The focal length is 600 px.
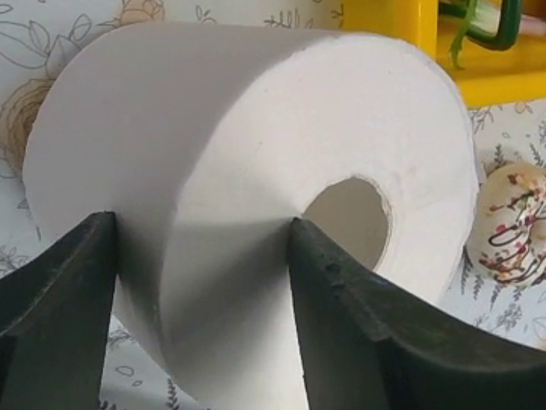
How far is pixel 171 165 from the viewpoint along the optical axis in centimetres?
12.8

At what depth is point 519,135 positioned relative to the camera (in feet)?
1.175

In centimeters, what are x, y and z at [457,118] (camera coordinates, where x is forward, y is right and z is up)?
(17.2, 5.2, 2.5)

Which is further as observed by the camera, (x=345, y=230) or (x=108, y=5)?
(x=108, y=5)

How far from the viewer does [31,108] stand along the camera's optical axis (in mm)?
208

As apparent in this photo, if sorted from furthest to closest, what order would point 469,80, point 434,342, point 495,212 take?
point 495,212 → point 469,80 → point 434,342

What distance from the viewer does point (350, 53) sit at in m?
0.141

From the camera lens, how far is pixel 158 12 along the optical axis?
0.225m

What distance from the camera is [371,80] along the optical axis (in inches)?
5.83

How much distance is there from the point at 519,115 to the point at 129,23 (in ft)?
0.782

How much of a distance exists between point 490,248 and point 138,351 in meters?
0.192

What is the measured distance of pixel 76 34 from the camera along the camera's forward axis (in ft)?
0.690

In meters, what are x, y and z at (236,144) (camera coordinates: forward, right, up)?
(0.129, -0.008, 0.013)

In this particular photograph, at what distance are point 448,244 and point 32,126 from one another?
14.9cm

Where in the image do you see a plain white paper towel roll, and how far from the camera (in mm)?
(236, 139), 129 mm

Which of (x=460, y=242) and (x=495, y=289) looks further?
(x=495, y=289)

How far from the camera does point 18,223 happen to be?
0.216 meters
